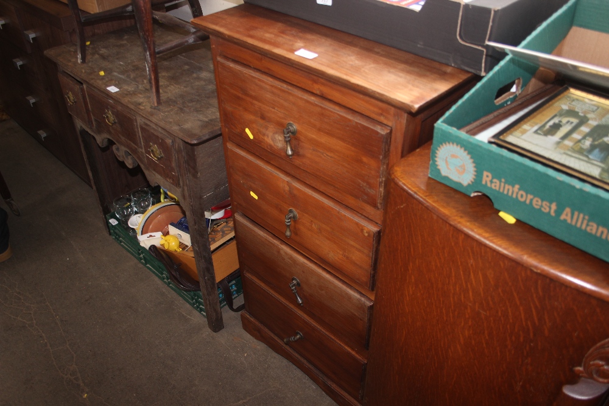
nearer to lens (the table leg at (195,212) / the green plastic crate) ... the table leg
